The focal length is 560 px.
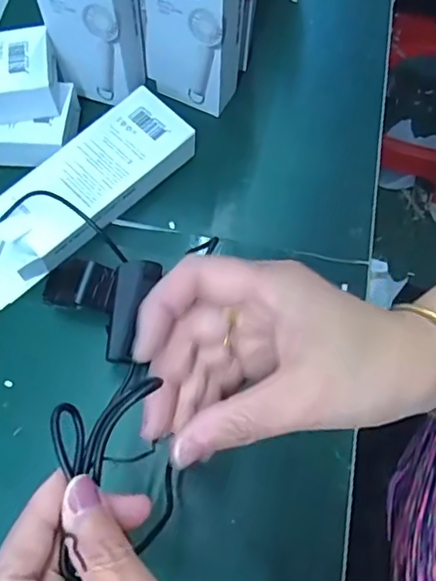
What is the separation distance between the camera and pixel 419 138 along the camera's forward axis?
132.5 centimetres

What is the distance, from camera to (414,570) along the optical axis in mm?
352

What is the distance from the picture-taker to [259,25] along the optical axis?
534 millimetres

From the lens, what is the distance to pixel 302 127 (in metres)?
0.51

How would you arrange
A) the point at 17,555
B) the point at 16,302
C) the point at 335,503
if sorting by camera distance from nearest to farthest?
the point at 17,555 < the point at 335,503 < the point at 16,302

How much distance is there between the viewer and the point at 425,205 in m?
1.30

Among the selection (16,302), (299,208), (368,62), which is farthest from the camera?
(368,62)

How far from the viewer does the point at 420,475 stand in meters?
0.37

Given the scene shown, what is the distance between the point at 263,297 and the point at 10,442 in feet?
0.79

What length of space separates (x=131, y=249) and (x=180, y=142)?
96 millimetres

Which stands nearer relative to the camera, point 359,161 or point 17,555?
point 17,555

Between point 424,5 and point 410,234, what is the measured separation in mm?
502

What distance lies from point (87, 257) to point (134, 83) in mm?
168

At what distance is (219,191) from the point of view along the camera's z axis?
47.7cm

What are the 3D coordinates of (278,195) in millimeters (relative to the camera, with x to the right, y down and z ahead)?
(53, -83, 484)

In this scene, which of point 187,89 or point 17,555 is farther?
point 187,89

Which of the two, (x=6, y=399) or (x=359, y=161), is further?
(x=359, y=161)

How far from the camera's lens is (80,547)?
0.21 metres

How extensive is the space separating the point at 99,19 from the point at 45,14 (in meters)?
0.05

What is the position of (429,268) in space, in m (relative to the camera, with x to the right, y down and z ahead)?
(0.450, -0.050, 1.229)

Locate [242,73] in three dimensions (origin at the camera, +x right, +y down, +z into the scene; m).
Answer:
(0.024, -0.208, 0.520)

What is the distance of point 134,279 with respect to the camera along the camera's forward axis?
387mm

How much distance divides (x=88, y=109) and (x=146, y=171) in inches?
4.80
